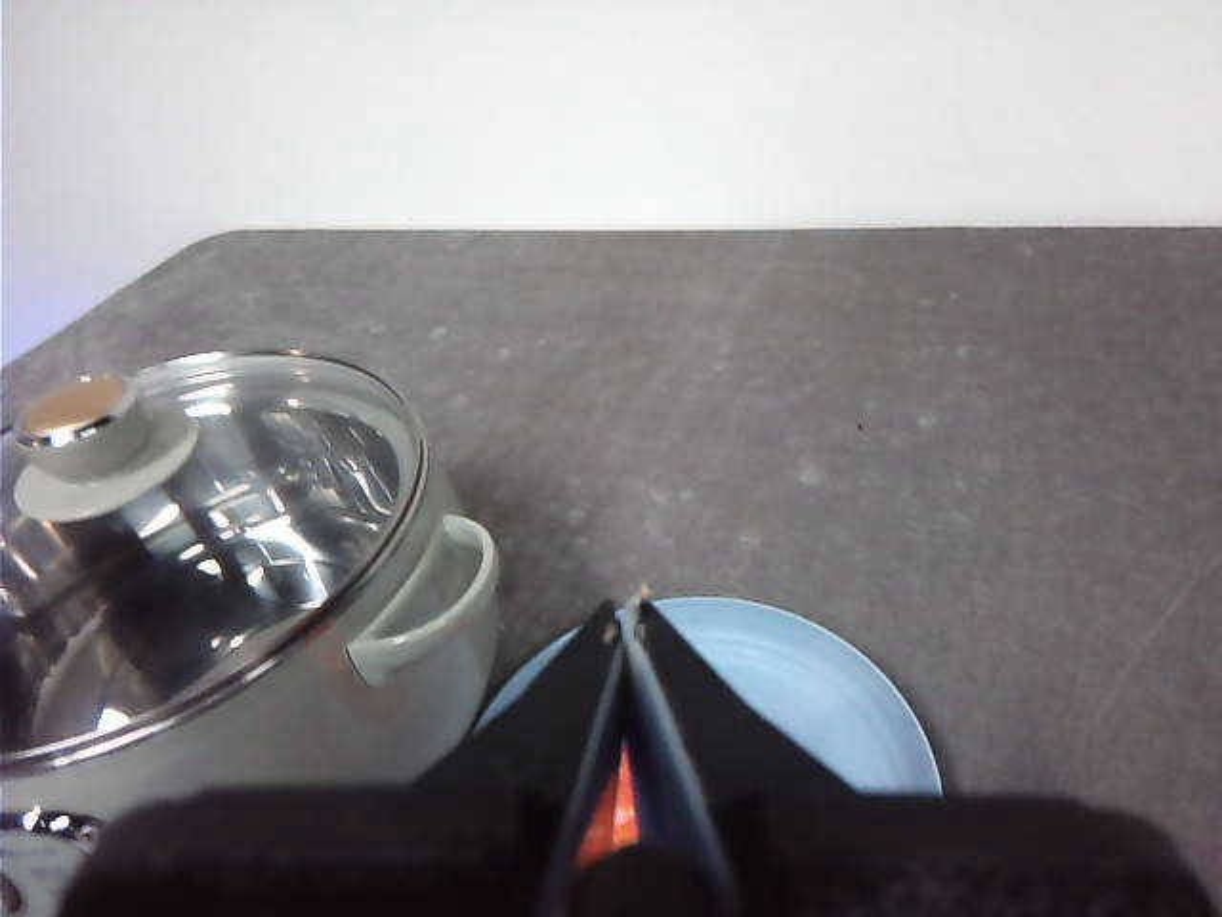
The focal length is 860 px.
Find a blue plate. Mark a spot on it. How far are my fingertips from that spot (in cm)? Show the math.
Where the fingertips would meet: pixel (625, 622), depth ~ 13.4 cm
Blue plate: pixel (804, 679), depth ~ 40.1 cm
Ahead = object depth - fingertip depth = 40.1 - 13.4 = 26.7 cm
Right of the fingertips ~ 8.3 cm
Down from the fingertips ~ 7.8 cm
Straight-line distance = sqrt(ahead**2 + right**2 + down**2) = sqrt(26.7**2 + 8.3**2 + 7.8**2) = 29.0 cm
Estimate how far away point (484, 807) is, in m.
0.056
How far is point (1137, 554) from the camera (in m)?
0.433
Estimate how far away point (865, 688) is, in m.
0.381
